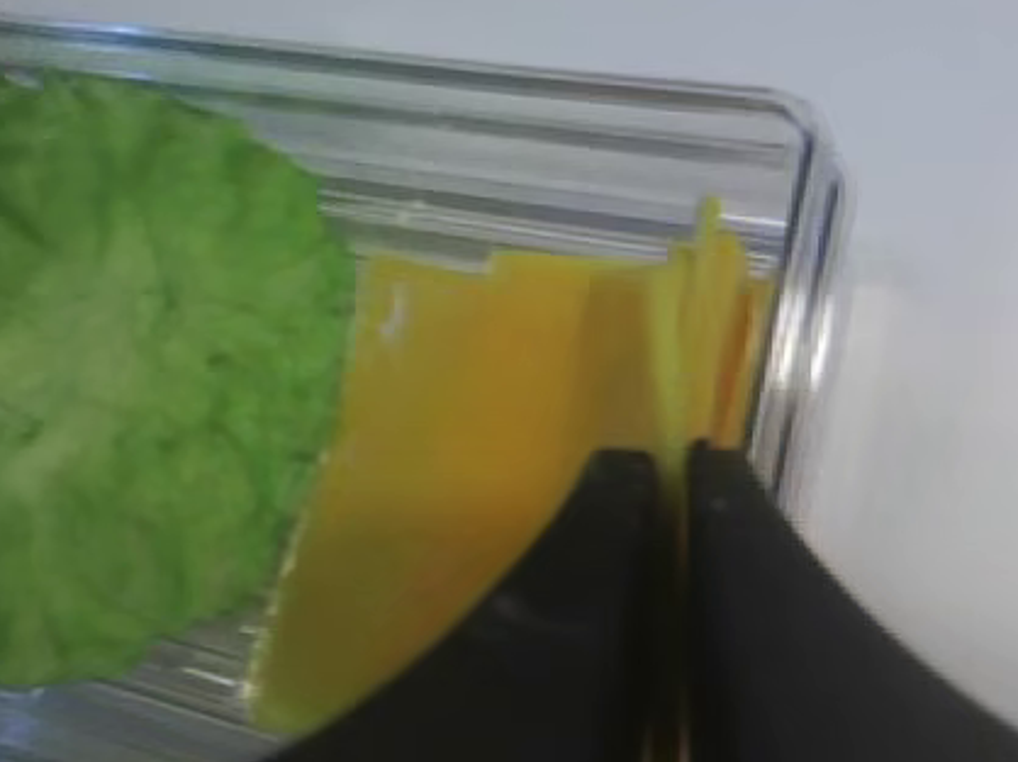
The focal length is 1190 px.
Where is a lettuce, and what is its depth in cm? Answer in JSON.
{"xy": [122, 278], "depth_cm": 23.4}
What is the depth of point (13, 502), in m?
0.230
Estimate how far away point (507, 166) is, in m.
0.254
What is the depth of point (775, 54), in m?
0.244
